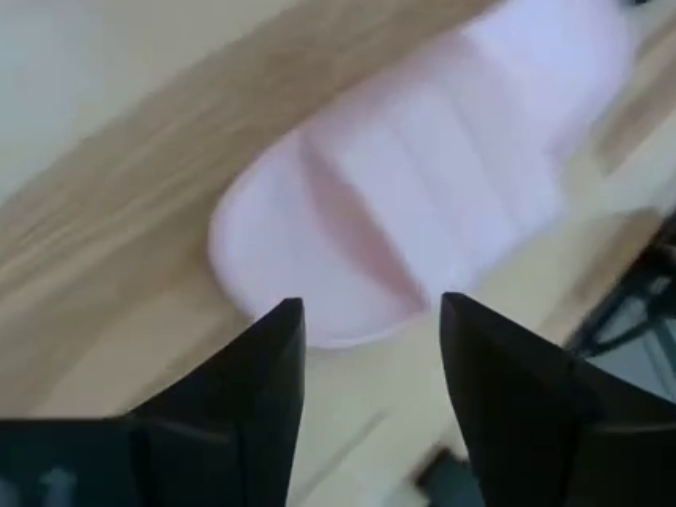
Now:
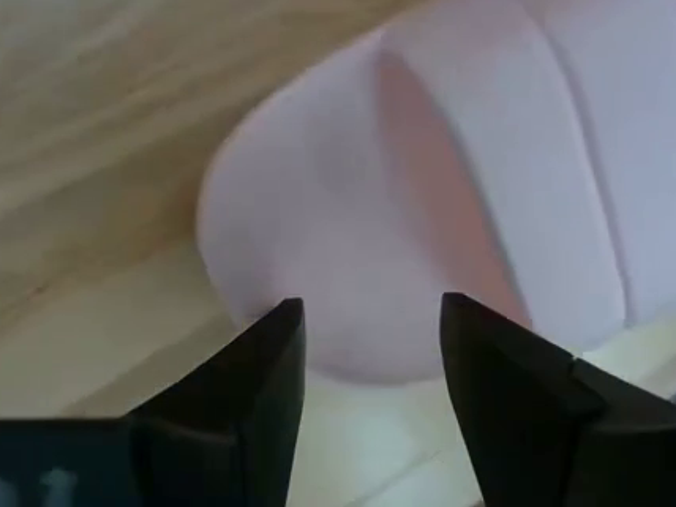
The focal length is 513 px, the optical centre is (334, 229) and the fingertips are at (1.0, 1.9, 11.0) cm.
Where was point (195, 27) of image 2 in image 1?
[194, 140]
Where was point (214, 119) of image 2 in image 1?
[208, 193]
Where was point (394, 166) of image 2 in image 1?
[323, 207]
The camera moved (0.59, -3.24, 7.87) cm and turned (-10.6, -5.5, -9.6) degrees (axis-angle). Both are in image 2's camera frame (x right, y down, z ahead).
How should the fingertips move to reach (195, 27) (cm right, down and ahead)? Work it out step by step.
In image 1: (194, 140)
Lens distortion: small
Corrected for the turn = (194, 140) rotated by (10.6, 5.5, 9.6) degrees = (265, 22)
Parallax in x = 265 - 195 = 70 px
Pixels from centre = 265 - 334 = -69 px
Depth = (focal length × move right - pixels from centre × move ahead) / parallax = (513 × 0.59 - (-69) × 7.87) / 70 = (302.67 - (-543.03)) / 70 = 845.7 / 70 = 12.1 cm
Right of the camera = (x - centre x) × depth / focal length = (195 - 334) × 12.1 / 513 = -3.3 cm
Down from the camera = (y - centre y) × depth / focal length = (27 - 229) × 12.1 / 513 = -4.8 cm
From the fingertips = (right, down, depth) - fingertips = (-3.3, -4.8, 12.1) - (1.0, 1.9, 11.0) = (-4.3, -6.7, 1.1) cm
Is that point where the fingertips would close? no
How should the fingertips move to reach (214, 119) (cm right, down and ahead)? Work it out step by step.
In image 1: (208, 193)
Lens distortion: small
Corrected for the turn = (208, 193) rotated by (10.6, 5.5, 9.6) degrees = (272, 80)
Parallax in x = 272 - 214 = 58 px
Pixels from centre = 272 - 334 = -62 px
Depth = (focal length × move right - pixels from centre × move ahead) / parallax = (513 × 0.59 - (-62) × 7.87) / 58 = (302.67 - (-487.94)) / 58 = 790.61 / 58 = 13.6 cm
Right of the camera = (x - centre x) × depth / focal length = (214 - 334) × 13.6 / 513 = -3.2 cm
Down from the camera = (y - centre y) × depth / focal length = (119 - 229) × 13.6 / 513 = -2.9 cm
From the fingertips = (right, down, depth) - fingertips = (-3.2, -2.9, 13.6) - (1.0, 1.9, 11.0) = (-4.2, -4.8, 2.6) cm
Is that point where the fingertips would close? no
